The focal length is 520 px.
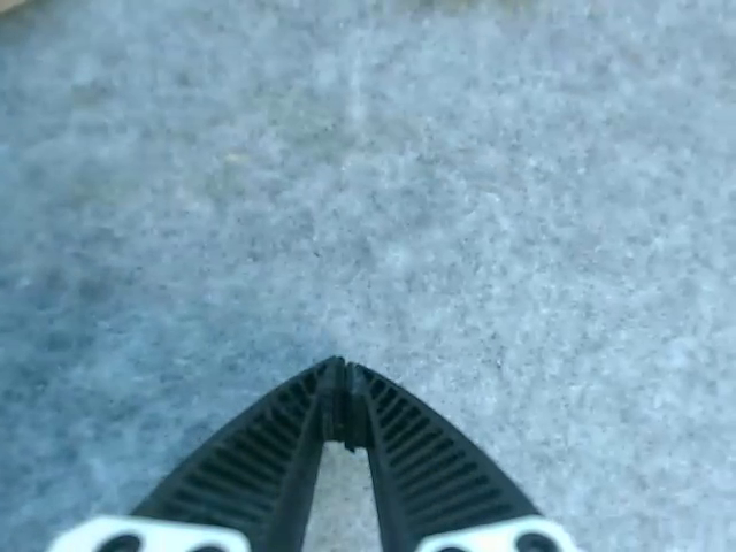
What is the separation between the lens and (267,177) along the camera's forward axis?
0.419ft

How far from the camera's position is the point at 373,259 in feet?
0.428

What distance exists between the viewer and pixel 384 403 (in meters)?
0.108

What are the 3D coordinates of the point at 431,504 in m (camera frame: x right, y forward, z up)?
(0.008, 0.082, -0.036)

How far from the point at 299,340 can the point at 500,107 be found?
0.079 meters

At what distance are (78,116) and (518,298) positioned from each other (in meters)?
0.115

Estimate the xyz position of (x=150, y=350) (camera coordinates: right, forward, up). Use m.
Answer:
(-0.054, 0.122, -0.017)

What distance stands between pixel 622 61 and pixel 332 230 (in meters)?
0.091

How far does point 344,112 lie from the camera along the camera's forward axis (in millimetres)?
130

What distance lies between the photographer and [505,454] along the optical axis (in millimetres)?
131

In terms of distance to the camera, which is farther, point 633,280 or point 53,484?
point 633,280

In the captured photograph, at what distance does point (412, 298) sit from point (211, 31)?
0.082 metres

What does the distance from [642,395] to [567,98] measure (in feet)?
0.264

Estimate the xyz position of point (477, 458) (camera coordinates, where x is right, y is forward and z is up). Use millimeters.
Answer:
(17, 91, -32)

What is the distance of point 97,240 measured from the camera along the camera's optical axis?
12.2 cm

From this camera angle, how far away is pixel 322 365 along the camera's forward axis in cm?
11.7

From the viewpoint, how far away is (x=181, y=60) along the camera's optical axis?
4.93 inches

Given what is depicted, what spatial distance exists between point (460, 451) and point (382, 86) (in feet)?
0.293

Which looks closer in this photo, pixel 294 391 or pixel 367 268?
pixel 294 391

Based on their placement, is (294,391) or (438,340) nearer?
(294,391)

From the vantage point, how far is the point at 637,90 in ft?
0.463
